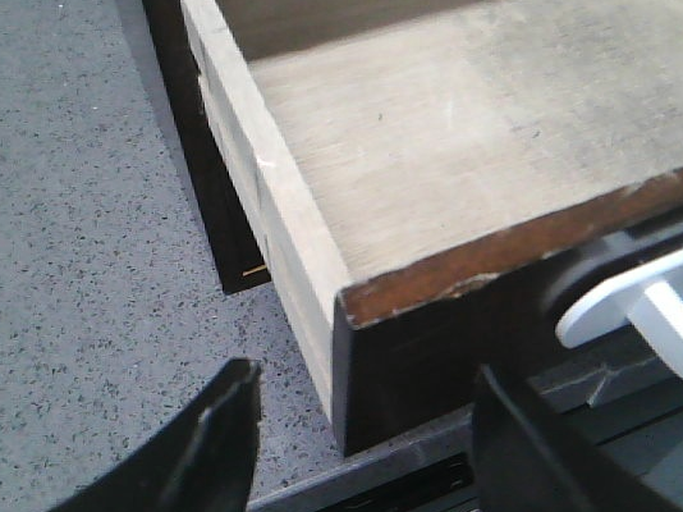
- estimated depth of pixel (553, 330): 162 mm
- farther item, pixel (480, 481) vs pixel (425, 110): Pixel (425, 110)
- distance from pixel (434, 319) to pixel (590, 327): 54 mm
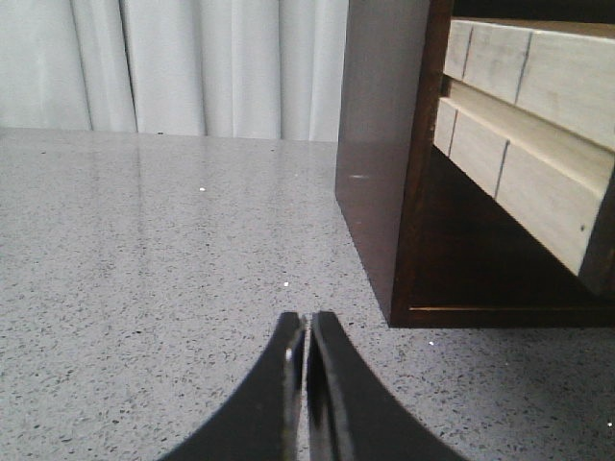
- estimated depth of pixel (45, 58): 700 mm
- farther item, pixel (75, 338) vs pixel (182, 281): Pixel (182, 281)
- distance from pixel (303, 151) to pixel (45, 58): 401 mm
